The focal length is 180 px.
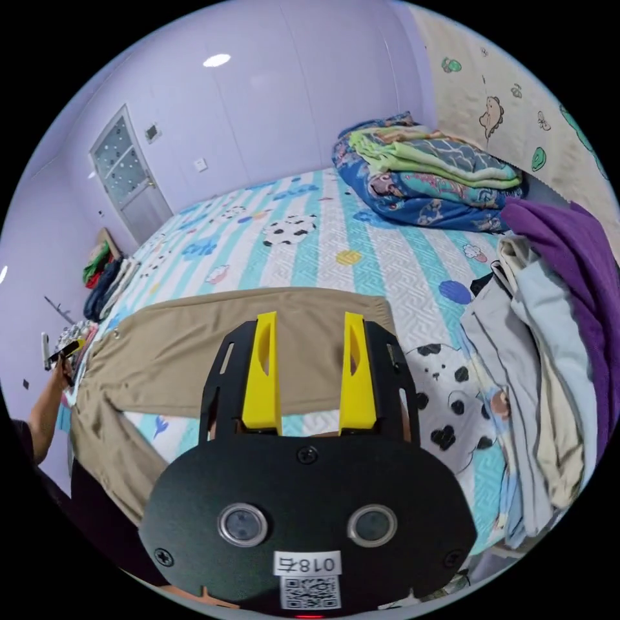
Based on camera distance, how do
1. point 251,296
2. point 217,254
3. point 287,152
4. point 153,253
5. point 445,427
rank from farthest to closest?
point 287,152
point 153,253
point 217,254
point 251,296
point 445,427

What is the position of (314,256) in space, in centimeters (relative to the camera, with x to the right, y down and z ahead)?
(0.7, -14.1, 42.1)

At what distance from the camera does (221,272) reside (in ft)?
1.50

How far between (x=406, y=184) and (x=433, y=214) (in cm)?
11.2

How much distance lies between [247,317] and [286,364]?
134mm

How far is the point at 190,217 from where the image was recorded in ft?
3.40

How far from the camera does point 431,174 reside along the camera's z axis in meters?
0.32

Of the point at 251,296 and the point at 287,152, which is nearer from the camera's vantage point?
the point at 251,296

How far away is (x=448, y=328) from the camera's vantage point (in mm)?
251

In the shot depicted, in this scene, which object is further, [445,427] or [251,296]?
[251,296]

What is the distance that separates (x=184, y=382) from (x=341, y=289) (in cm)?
34.5

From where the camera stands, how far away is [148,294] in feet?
1.67

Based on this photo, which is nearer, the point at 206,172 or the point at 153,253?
the point at 153,253

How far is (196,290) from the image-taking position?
44.0cm

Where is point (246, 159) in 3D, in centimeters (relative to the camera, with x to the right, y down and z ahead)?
(-47.3, -112.1, 97.2)

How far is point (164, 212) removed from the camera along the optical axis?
4.181ft

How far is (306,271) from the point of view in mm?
394

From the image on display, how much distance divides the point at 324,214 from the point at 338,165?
501 millimetres

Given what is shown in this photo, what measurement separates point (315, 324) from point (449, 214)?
47.6 cm

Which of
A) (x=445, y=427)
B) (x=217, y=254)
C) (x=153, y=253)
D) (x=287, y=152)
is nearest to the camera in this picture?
(x=445, y=427)

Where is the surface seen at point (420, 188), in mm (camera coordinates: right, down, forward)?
(273, -320, 345)

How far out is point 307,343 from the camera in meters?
0.27

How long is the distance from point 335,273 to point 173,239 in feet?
3.27
